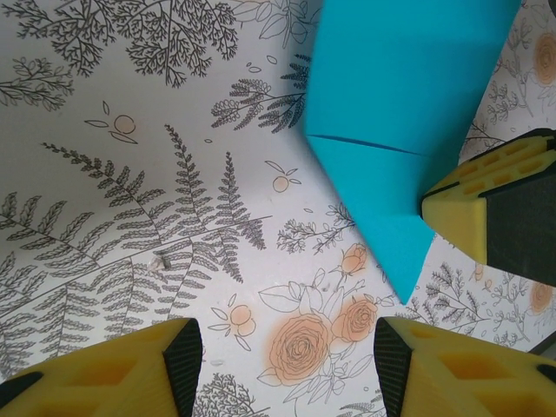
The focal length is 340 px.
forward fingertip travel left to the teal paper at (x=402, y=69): 10.6 cm
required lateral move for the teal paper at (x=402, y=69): right
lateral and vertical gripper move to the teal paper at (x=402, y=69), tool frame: 5.6 cm right / 6.2 cm up
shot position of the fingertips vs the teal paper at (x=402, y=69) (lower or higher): lower
